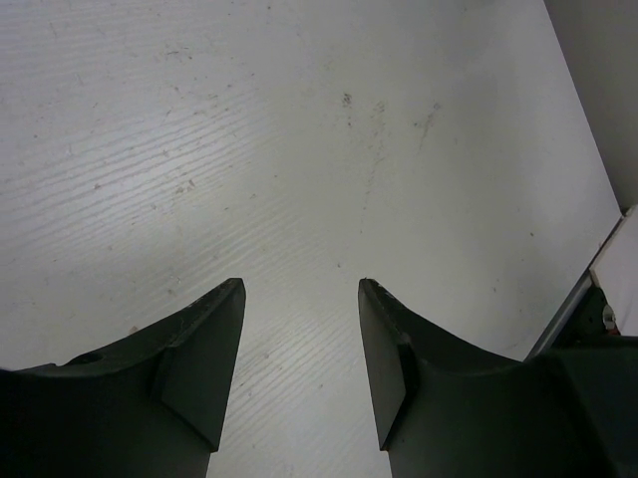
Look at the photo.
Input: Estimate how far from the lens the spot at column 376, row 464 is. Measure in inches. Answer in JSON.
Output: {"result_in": 9.8}
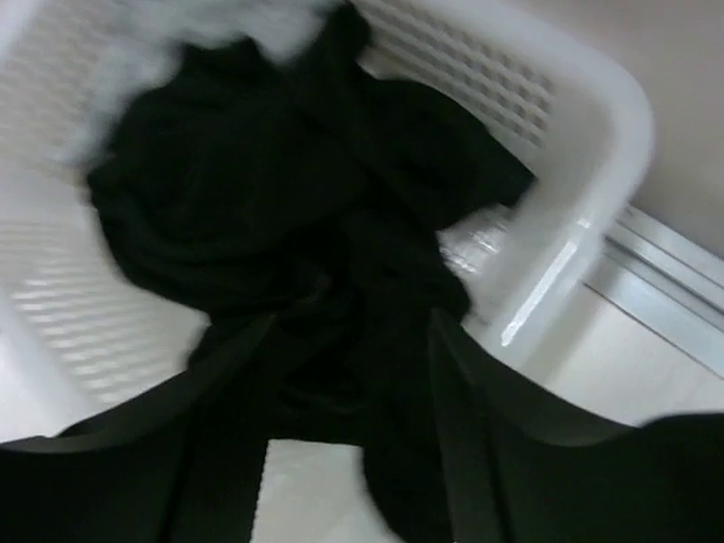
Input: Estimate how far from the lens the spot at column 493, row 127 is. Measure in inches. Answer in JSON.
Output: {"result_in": 10.5}
